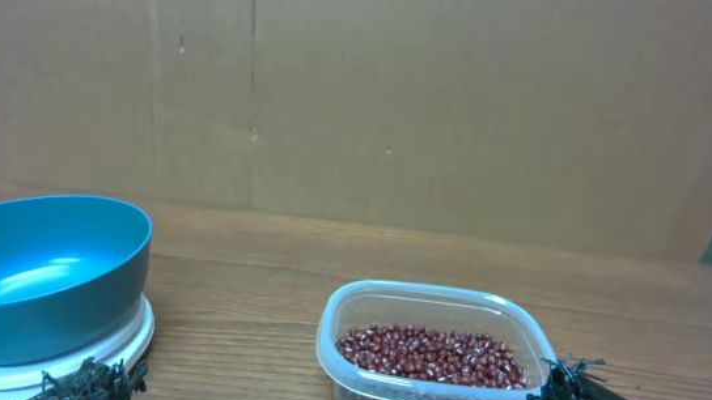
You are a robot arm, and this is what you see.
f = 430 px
**Is the pixel column number of the blue bowl at column 34, row 260 higher than that of the image's centre column?
a: yes b: no**
b: no

**If a hand at the photo's centre reaches for the blue bowl at column 34, row 260, does it go right or left?
a: right b: left**
b: left

